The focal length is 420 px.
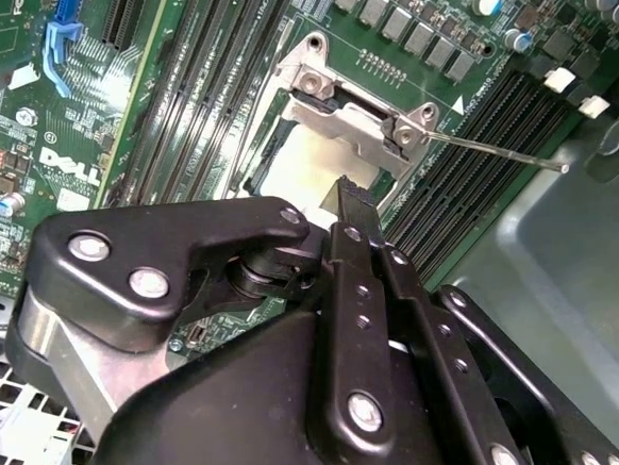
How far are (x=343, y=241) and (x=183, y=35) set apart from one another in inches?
4.10

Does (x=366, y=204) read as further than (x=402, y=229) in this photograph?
No

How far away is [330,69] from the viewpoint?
0.169 meters

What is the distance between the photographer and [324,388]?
6.6cm

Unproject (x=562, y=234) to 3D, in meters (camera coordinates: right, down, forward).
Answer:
(0.107, 0.001, 0.177)

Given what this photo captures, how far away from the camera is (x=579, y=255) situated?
165mm

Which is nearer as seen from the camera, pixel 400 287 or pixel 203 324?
pixel 400 287

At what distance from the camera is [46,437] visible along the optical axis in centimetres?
23.9

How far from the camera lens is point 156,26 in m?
0.132

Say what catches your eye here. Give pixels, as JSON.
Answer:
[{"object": "thin silvery wire lever", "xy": [495, 150]}]

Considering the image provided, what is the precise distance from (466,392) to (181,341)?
20.0 centimetres

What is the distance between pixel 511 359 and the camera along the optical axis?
10.5 cm

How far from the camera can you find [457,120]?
0.597 ft

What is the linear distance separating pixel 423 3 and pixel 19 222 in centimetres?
20.5

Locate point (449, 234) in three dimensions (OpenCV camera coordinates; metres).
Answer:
(0.070, 0.001, 0.211)

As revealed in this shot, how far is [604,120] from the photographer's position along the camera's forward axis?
0.584 ft

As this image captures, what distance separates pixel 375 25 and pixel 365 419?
14.2 cm

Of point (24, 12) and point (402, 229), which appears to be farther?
point (402, 229)
